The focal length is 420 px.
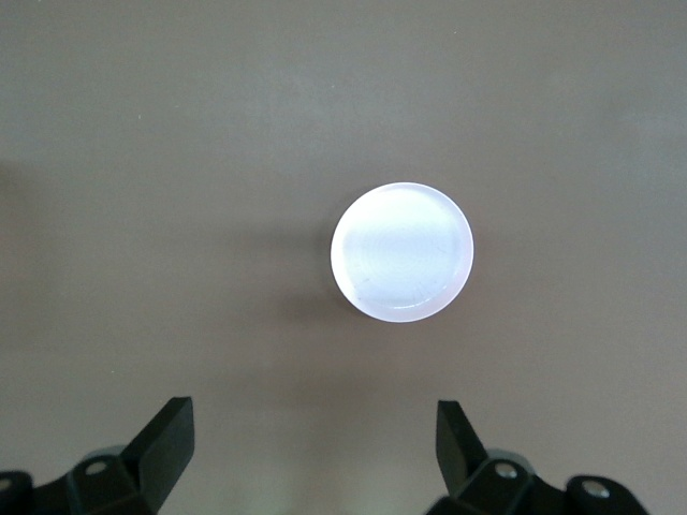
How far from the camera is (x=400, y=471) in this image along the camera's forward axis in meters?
0.63

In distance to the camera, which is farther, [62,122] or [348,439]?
[348,439]

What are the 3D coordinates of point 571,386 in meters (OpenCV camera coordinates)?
(0.331, 0.188, 0.606)

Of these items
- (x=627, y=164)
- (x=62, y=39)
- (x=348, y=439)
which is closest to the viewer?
(x=62, y=39)

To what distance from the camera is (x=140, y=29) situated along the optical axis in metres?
0.49

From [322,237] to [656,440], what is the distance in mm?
594

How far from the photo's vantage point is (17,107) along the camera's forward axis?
505 mm

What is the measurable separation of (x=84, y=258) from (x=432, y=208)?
0.46 meters

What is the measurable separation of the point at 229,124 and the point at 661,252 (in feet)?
1.98

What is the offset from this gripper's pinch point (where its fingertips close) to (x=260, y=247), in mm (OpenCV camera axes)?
(-103, -76, 387)

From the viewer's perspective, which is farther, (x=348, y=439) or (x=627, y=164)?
(x=348, y=439)

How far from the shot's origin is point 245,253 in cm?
55.2

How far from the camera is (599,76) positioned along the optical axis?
51.6 centimetres

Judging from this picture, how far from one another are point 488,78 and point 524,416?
0.48 meters

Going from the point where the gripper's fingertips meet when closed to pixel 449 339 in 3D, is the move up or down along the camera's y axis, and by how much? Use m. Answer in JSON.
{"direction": "down", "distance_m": 0.053}

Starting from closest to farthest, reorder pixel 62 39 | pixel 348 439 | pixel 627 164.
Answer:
pixel 62 39 < pixel 627 164 < pixel 348 439

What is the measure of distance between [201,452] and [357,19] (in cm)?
62.9

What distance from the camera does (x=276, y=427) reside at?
0.61 metres

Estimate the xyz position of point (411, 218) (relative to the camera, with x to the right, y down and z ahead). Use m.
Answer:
(0.086, -0.054, 0.546)

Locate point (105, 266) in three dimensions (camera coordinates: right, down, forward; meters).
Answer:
(-0.320, 0.010, 0.549)

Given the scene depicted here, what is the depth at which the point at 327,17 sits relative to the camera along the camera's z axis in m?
0.49

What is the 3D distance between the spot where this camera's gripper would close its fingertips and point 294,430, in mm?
489

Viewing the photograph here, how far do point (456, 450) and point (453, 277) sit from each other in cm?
45.2

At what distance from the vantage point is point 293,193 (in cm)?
53.7

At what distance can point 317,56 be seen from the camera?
50.3cm

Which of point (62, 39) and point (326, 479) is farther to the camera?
point (326, 479)

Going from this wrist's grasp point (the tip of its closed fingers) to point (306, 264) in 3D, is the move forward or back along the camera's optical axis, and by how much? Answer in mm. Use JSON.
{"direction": "forward", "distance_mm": 393}
